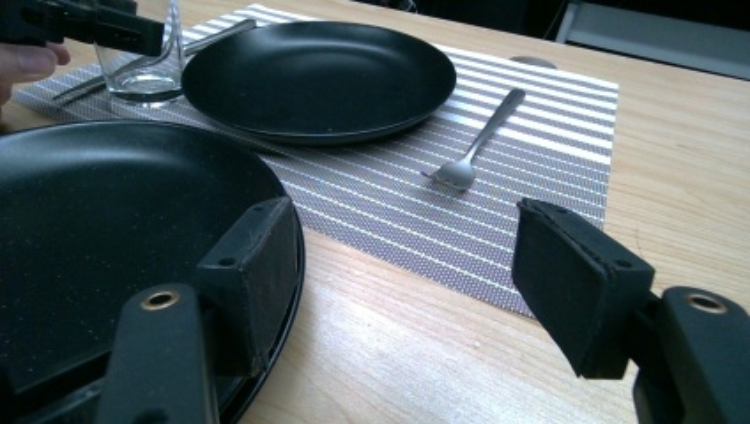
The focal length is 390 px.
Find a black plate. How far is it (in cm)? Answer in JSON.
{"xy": [308, 83], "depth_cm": 32.2}
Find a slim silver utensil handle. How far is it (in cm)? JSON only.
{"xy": [513, 98], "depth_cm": 32.6}
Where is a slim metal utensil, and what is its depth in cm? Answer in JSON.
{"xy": [453, 174], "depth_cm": 24.9}
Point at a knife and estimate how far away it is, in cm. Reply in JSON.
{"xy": [92, 83], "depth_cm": 31.8}
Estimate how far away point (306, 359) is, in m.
0.16
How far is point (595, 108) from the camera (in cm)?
32.5
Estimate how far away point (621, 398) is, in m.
0.15
